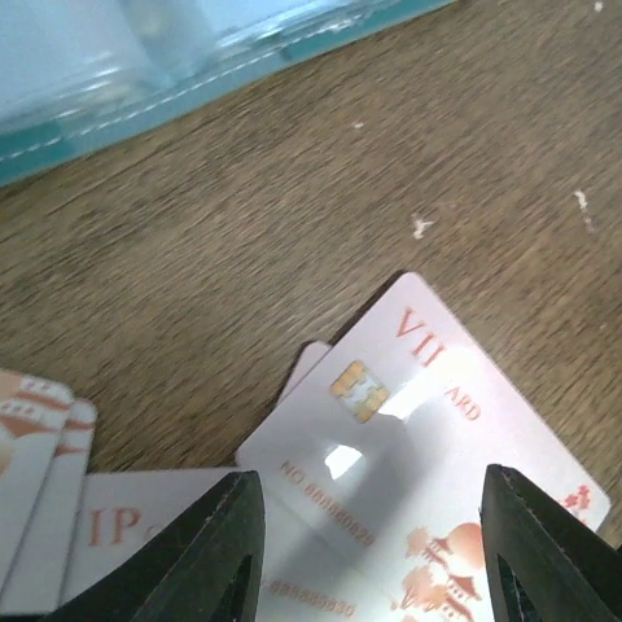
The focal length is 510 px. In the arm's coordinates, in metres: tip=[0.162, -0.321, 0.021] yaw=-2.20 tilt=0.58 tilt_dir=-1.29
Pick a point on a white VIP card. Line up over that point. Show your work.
White VIP card: pixel (379, 447)
Going straight down, the gripper lands at: (349, 479)
Gap right in the picture ~ 0.007 m
Gap up in the picture ~ 0.006 m
Picture right, in the arm's axes = (cos(yaw), sin(yaw)) = (cos(-2.20), sin(-2.20)) = (-0.589, -0.808)
Picture up, in the arm's axes = (-sin(yaw), cos(yaw)) = (0.808, -0.589)
Move = gap right * picture right + gap up * picture up = 0.007 * (-0.589, -0.808) + 0.006 * (0.808, -0.589) = (0.001, -0.009) m
Goal = tip + move = (0.162, -0.321) + (0.001, -0.009) = (0.163, -0.330) m
Length of the move = sqrt(0.001**2 + (-0.009)**2) = 0.009 m
Lined up already (within 0.02 m)? 0.009 < 0.02, so yes
